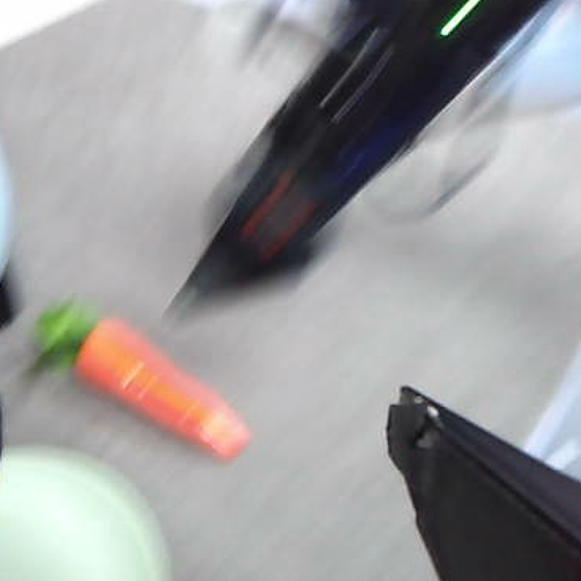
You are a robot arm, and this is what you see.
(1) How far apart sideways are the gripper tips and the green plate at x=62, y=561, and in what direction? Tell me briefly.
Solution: Approximately 3.3 inches to the left.
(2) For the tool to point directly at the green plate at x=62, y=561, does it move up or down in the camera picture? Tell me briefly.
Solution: Down, as the camera sees it.
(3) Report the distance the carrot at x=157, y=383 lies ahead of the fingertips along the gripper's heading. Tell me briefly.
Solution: About 13.6 inches along the axis.
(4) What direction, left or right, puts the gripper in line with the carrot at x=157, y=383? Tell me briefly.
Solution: Left, I think.
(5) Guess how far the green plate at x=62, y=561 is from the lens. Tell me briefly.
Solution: Estimated at 17.6 inches.
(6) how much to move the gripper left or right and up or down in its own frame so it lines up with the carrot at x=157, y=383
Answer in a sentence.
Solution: Go 1.2 inches to the left and 7.5 inches down.
